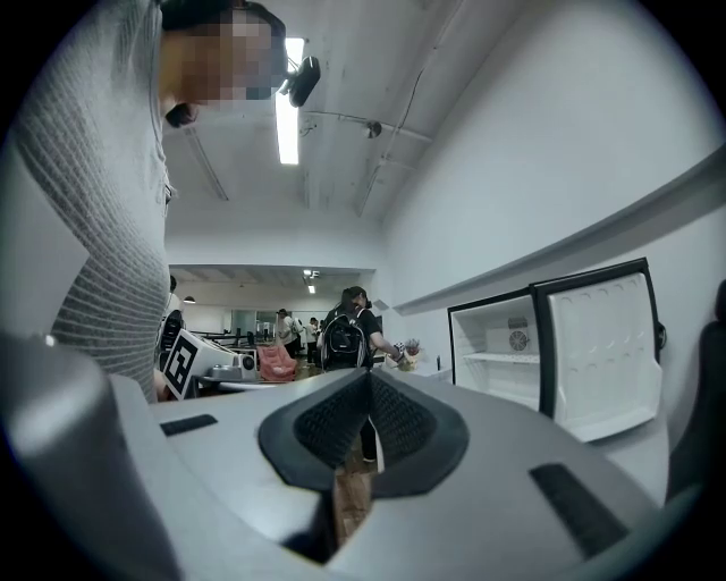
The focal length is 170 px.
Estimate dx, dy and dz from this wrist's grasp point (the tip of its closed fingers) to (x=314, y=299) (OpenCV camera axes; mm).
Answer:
(-1497, 316, 4623)

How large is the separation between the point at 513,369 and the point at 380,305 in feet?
7.496

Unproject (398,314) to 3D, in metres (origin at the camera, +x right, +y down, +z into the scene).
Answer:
(0.478, 0.446, 2.595)

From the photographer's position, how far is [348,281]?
5056 millimetres

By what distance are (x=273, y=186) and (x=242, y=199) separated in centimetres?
74.5

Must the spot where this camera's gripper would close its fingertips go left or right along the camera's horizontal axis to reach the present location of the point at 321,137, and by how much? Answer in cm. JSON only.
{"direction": "left", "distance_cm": 51.7}

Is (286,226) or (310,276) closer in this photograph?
(286,226)

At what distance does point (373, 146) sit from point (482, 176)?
140.9cm

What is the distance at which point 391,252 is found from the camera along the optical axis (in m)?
2.664

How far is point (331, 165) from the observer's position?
2001mm

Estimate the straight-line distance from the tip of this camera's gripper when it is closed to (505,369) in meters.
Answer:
0.847

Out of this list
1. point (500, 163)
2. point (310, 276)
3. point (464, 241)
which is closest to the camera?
point (500, 163)

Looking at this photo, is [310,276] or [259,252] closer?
[259,252]

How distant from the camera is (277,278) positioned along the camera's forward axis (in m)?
4.514

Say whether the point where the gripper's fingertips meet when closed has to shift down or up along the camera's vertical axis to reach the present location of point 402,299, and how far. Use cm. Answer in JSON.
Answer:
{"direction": "down", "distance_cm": 12.6}

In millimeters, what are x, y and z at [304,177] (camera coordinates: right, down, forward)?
(-899, -1544, 2120)

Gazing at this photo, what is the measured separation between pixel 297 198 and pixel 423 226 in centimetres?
224.4

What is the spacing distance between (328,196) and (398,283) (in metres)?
1.848

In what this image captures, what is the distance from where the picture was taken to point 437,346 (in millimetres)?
1691

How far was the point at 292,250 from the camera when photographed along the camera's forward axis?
8.263 feet

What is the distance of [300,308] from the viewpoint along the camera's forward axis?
4572mm

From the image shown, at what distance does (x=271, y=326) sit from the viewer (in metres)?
4.423

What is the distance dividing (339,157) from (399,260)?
1.615 m

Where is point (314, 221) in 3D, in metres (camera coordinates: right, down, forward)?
(-0.888, -1.077, 2.705)

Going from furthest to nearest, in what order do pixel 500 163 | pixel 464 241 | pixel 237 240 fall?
pixel 237 240
pixel 464 241
pixel 500 163

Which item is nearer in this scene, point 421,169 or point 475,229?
point 475,229

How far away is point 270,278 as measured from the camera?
4.459 m
